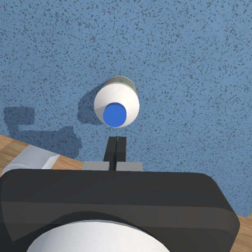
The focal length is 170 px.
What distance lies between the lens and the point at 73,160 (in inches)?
48.67

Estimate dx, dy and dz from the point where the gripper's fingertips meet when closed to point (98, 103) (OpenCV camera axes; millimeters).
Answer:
(-32, -48, 91)

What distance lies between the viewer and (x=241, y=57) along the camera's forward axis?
31.9cm

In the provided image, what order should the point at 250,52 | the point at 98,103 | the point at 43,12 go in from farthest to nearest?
the point at 250,52 → the point at 43,12 → the point at 98,103

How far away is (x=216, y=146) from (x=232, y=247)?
179.9 centimetres

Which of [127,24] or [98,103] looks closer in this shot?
[98,103]

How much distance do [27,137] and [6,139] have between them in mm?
990

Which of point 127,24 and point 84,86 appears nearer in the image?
point 127,24

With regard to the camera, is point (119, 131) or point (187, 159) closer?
point (119, 131)

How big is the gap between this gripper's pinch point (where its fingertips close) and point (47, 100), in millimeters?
264

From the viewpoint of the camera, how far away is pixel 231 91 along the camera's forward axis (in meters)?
0.343

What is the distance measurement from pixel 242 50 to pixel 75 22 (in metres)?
0.304

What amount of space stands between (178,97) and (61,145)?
0.922ft

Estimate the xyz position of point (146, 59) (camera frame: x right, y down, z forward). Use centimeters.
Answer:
(3.9, -12.4, 32.3)

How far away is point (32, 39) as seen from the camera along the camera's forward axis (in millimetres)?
311

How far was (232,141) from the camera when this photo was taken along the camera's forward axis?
0.388 metres

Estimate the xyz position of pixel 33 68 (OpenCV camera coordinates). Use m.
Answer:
(-0.178, -0.111, 0.331)

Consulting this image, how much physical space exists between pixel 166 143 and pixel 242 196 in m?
0.267

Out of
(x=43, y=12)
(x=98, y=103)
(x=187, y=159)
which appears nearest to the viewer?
(x=98, y=103)

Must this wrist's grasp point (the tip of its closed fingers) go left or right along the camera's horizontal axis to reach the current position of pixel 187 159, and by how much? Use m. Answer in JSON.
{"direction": "right", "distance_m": 0.154}

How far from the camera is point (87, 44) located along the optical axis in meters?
0.313

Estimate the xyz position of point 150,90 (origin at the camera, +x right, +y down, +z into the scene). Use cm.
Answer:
(4.8, -7.2, 34.4)

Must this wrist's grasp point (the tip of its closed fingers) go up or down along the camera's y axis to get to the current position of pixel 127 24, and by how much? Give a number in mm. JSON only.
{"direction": "up", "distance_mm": 194}

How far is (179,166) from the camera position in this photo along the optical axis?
1.362 feet

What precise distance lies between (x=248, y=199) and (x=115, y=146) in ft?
1.630

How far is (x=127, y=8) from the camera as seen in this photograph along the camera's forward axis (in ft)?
0.955

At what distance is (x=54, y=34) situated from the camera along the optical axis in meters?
0.308
